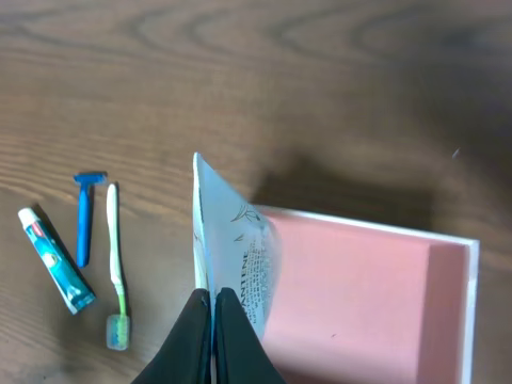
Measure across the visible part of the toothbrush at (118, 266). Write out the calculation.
True span ≈ 19.0 cm
Edges: (118, 186), (118, 350)
Apparent span = 350 - 186 = 164 px
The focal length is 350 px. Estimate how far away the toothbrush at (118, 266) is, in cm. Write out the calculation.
Depth = focal length · true span / apparent span = 350 · 19.0 / 164 = 40.5 cm
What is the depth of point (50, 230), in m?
0.443
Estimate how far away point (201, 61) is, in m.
0.437
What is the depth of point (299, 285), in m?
0.362
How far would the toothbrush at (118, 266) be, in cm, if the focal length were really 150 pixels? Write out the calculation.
Depth = focal length · true span / apparent span = 150 · 19.0 / 164 = 17.4 cm
